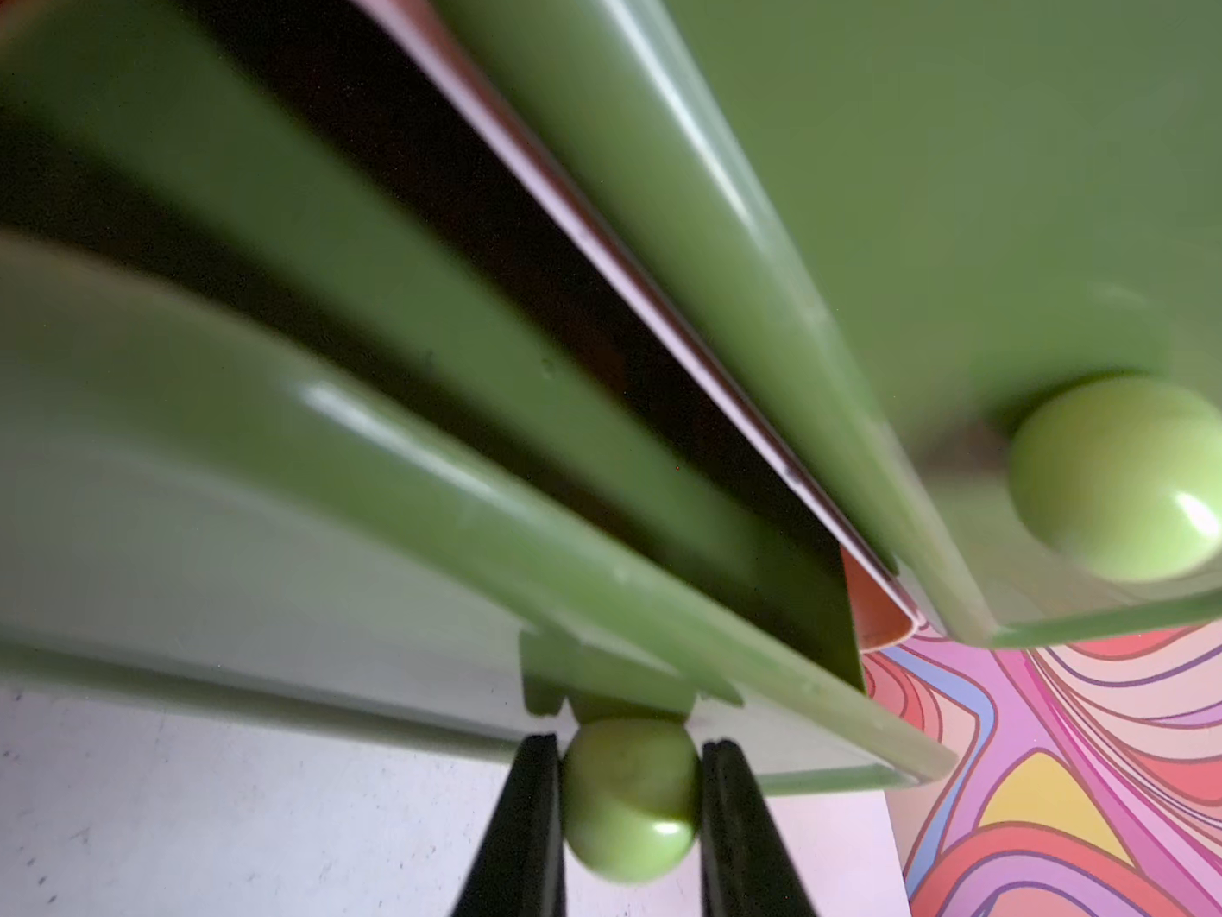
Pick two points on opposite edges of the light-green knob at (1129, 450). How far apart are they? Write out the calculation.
Physical size ≈ 2.3 cm
Edges: (1129, 376), (1129, 581)
Apparent size = 581 − 376 = 205 px
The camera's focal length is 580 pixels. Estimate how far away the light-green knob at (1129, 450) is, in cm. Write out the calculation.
Distance = focal length × physical size ÷ apparent size = 580 × 2.3 ÷ 205 = 6.5 cm
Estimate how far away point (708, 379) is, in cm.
6.8
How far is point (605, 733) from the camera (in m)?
0.089
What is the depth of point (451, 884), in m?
0.179
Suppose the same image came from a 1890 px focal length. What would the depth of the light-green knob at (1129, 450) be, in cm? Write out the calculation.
Distance = focal length × physical size ÷ apparent size = 1890 × 2.3 ÷ 205 = 21.2 cm
